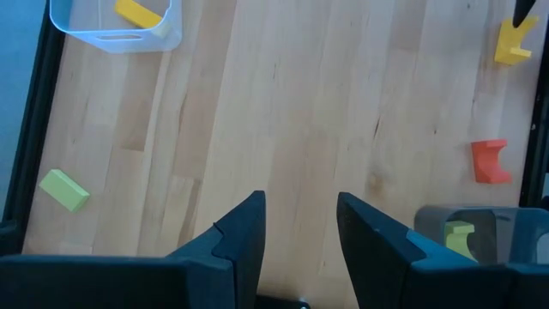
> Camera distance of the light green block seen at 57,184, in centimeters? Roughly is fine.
About 39 centimeters.
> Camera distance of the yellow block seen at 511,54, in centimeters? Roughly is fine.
About 39 centimeters.
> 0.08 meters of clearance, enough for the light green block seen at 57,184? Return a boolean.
true
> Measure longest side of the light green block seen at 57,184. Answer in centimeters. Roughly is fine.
Somewhere around 6 centimeters.
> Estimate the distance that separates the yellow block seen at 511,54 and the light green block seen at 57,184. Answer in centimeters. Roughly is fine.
Straight line: 67 centimeters.
